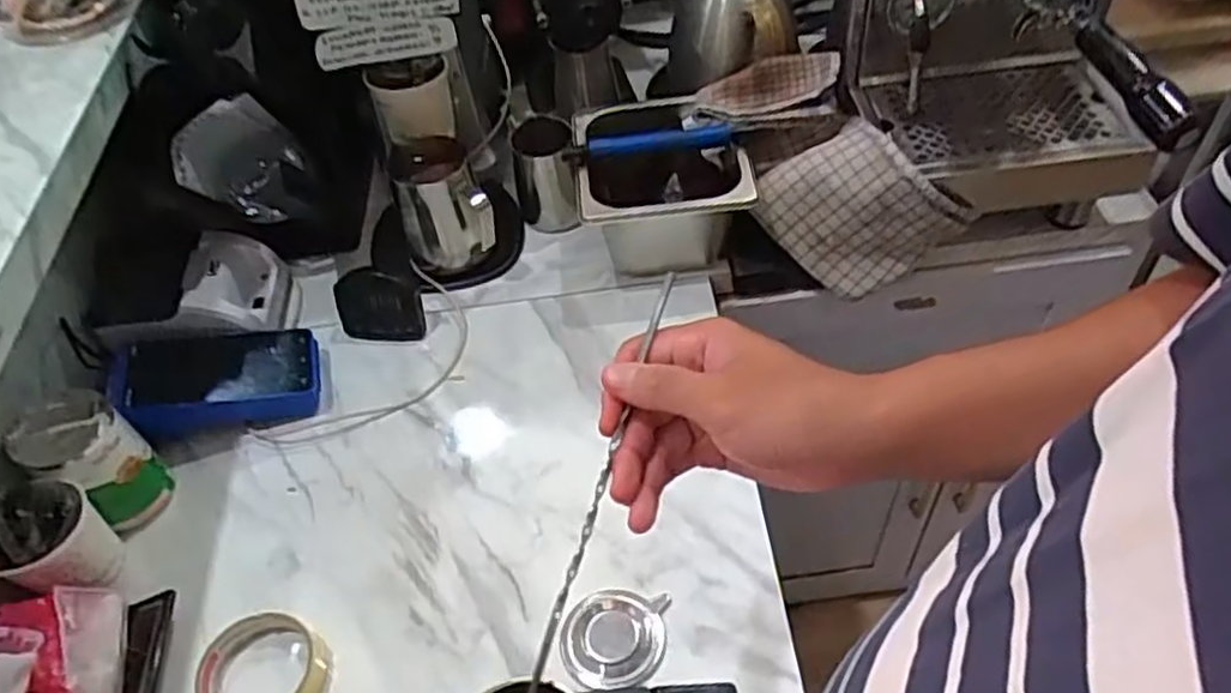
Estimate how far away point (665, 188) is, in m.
0.770
